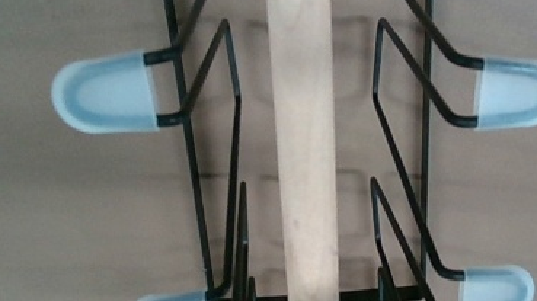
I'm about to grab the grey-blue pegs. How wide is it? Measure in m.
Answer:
It measures about 0.025 metres.
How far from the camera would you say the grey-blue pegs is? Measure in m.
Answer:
Close to 0.141 metres.
